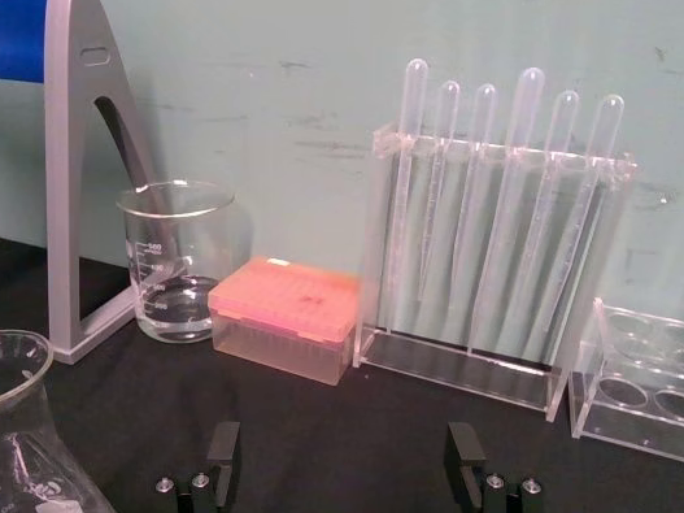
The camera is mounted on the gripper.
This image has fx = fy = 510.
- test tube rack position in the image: [492, 277]
